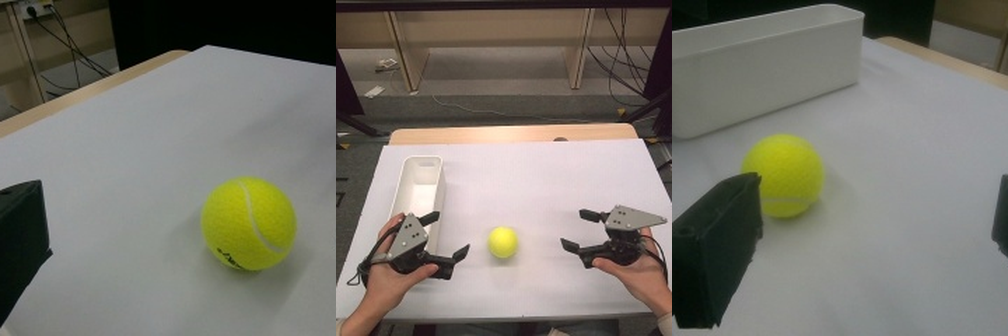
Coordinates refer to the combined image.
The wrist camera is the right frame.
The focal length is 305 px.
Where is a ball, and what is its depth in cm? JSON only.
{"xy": [783, 174], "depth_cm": 21.7}
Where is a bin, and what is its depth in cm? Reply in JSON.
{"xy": [748, 66], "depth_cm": 33.9}
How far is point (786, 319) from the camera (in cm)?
19.3
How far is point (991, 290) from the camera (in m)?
0.206
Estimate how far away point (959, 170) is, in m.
0.301
